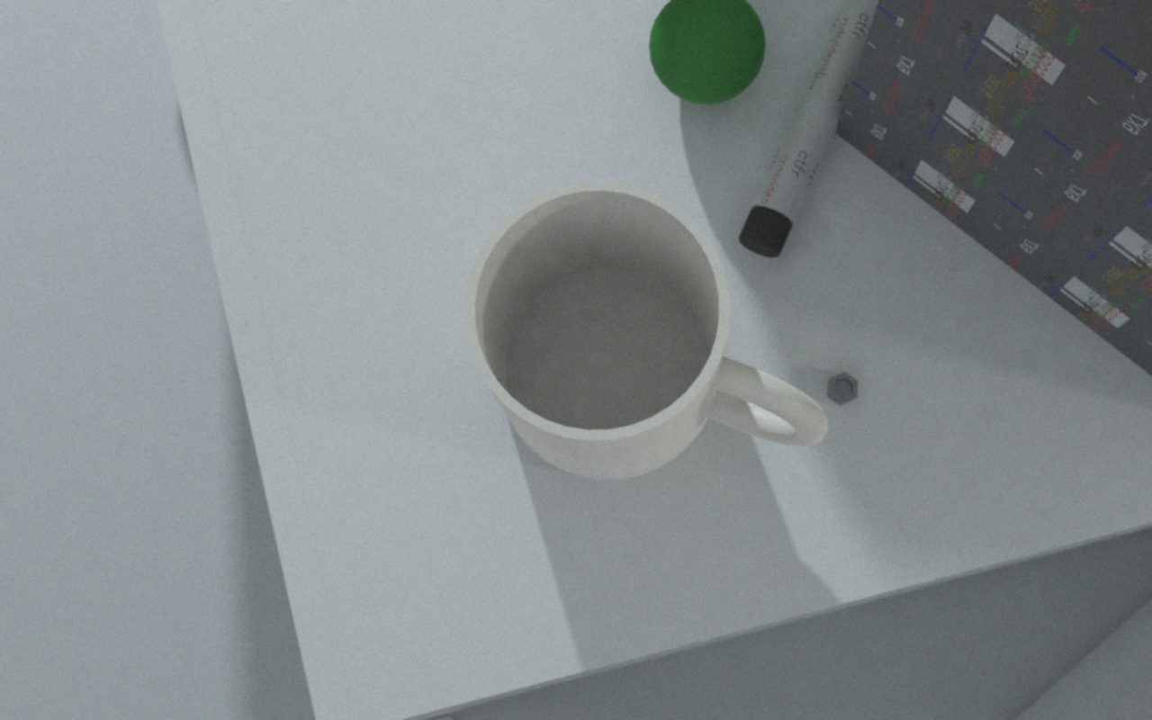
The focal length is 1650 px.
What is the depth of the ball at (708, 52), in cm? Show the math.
Real size: about 3.8 cm
Edges: (650, 52), (764, 52)
Size in the image = 764 - 650 = 114 px
Distance from the camera = focal length * real size / size in the image = 1650 * 3.8 / 114 = 55.0 cm
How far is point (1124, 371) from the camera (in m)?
0.556
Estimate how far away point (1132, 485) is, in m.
0.549
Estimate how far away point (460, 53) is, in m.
0.589
